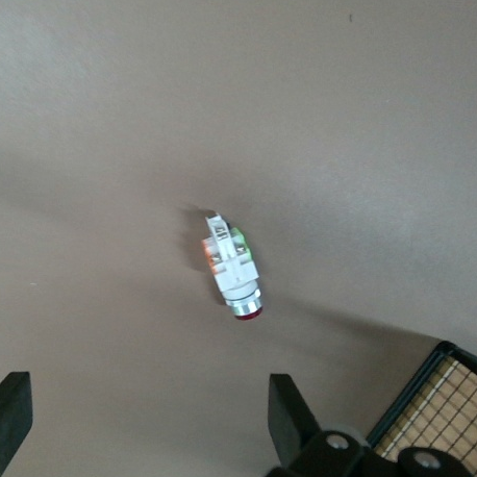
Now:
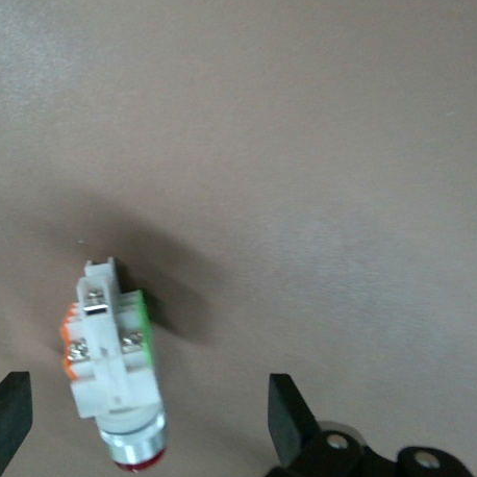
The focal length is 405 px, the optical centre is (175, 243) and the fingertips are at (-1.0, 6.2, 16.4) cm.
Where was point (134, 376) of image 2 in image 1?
[244, 266]
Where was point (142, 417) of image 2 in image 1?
[248, 289]
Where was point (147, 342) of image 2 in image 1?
[248, 248]
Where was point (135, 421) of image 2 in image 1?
[245, 292]
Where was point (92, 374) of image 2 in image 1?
[224, 268]
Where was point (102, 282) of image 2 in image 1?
[221, 224]
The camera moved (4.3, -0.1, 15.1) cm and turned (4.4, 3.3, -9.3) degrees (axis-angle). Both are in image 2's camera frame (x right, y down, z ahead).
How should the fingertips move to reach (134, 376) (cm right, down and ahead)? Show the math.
Same point in image 1: (244, 266)
Lens distortion: small
With the camera's turn undone = (244, 266) rotated by (-4.4, -3.3, 9.3) degrees = (214, 306)
Disparity in x = 214 - 134 = 80 px
Pixels from centre = 214 - 175 = 39 px
Depth = (focal length * move right - pixels from centre * move ahead) / disparity = (405 * 4.3 - 39 * 15.1) / 80 = (1741.5 - 588.9) / 80 = 1152.6 / 80 = 14.4 cm
Right of the camera = (x - centre x) * depth / focal length = (134 - 175) * 14.4 / 405 = -1.5 cm
Down from the camera = (y - centre y) * depth / focal length = (376 - 243) * 14.4 / 405 = 4.7 cm
Offset = (right, down, depth) - fingertips = (-1.5, 4.7, 14.4) - (-1.0, 6.2, 16.4) = (-0.5, -1.5, -2.0) cm
If I closed now, would that point be between the fingertips? maybe
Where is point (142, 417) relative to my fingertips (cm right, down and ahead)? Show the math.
Same point in image 1: (248, 289)
Lens distortion: small
With the camera's turn undone = (248, 289) rotated by (-4.4, -3.3, 9.3) degrees = (214, 330)
Disparity in y = 330 - 417 = -87 px
Pixels from centre = 330 - 243 = 87 px
Depth = (focal length * move down - pixels from centre * move ahead) / disparity = (405 * (-0.1) - 87 * 15.1) / (-87) = (-40.5 - 1313.7) / (-87) = -1354.2 / (-87) = 15.6 cm
Right of the camera = (x - centre x) * depth / focal length = (142 - 175) * 15.6 / 405 = -1.3 cm
Down from the camera = (y - centre y) * depth / focal length = (417 - 243) * 15.6 / 405 = 6.7 cm
Offset = (right, down, depth) - fingertips = (-1.3, 6.7, 15.6) - (-1.0, 6.2, 16.4) = (-0.3, 0.5, -0.8) cm
If I closed now, would that point be between the fingertips? yes
